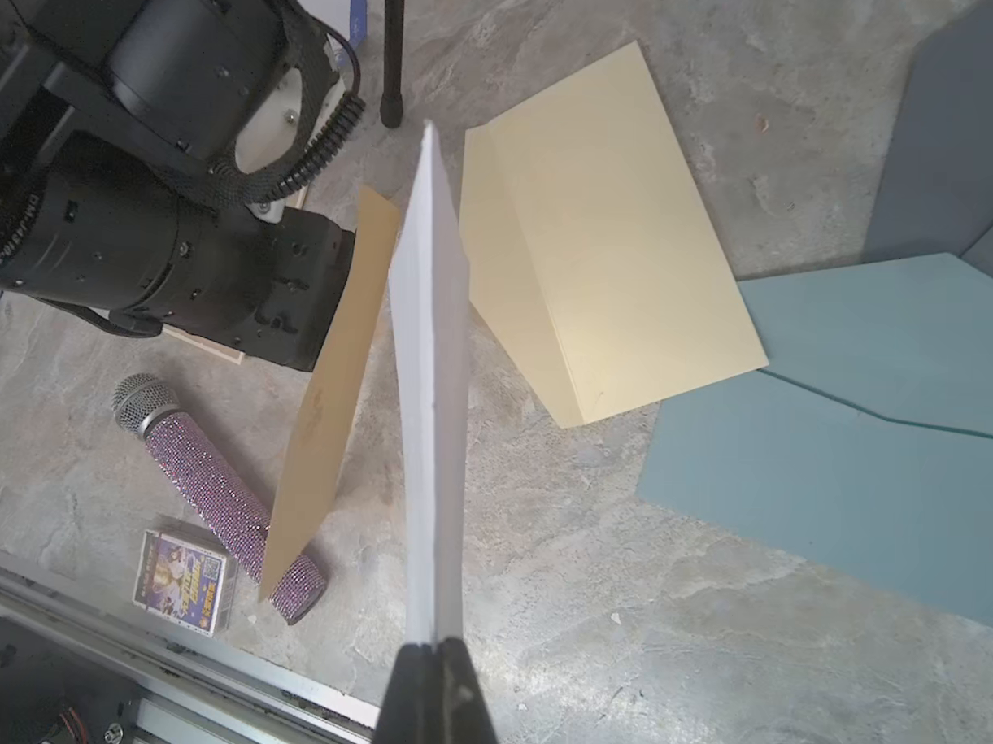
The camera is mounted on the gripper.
| the microphone forward separation from the fingertips along the gripper's axis | 321 millimetres |
| the microphone lateral offset from the jaws | left 235 millimetres |
